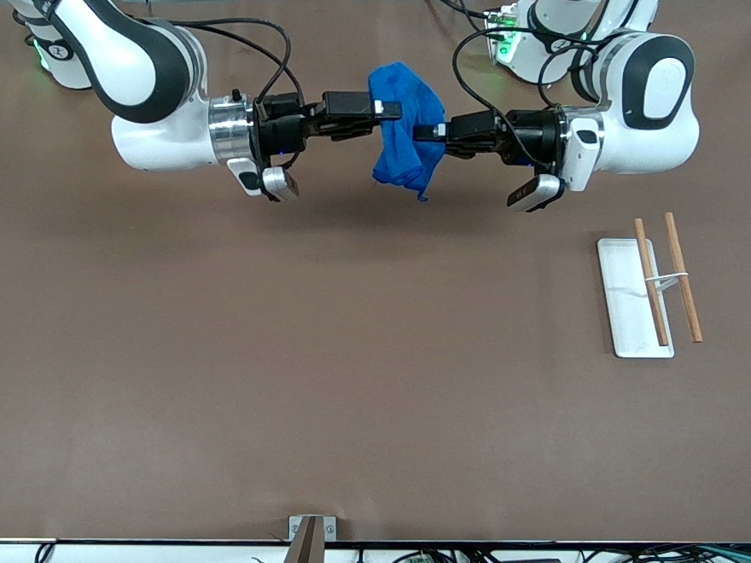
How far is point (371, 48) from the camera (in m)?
1.315
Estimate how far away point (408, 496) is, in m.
0.986
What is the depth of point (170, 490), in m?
0.998
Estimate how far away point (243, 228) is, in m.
1.177
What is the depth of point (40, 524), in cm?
97.9
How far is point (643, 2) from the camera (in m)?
0.746
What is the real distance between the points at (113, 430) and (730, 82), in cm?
154.3
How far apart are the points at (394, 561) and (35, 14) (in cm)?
121.8
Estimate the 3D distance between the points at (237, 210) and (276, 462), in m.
0.513
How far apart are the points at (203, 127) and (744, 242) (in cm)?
112.8
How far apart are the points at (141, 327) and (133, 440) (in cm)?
21.5
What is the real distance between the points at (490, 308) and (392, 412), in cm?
28.5
